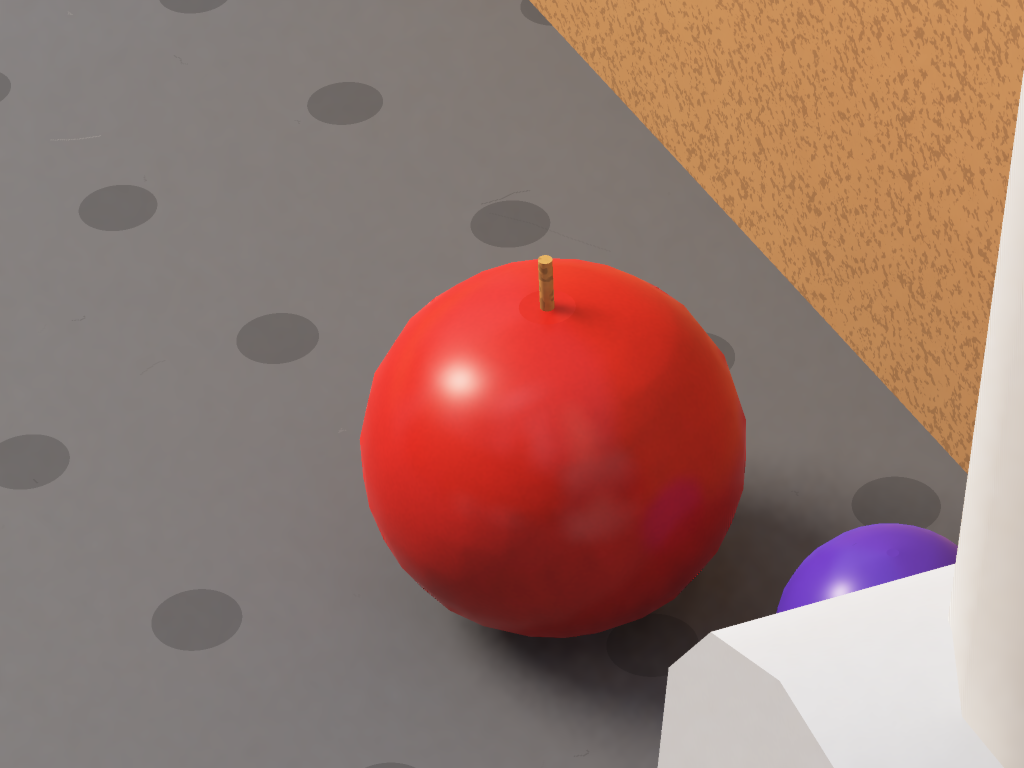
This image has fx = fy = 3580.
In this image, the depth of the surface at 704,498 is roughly 613 mm.
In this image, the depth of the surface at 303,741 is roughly 623 mm.
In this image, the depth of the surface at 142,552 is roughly 664 mm.
